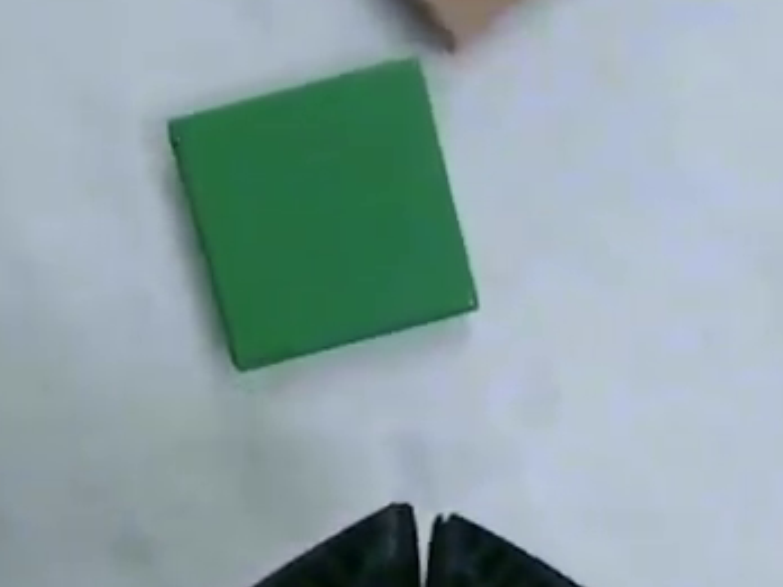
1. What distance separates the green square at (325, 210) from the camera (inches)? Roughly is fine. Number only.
5
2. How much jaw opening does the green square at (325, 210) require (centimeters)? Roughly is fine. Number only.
4
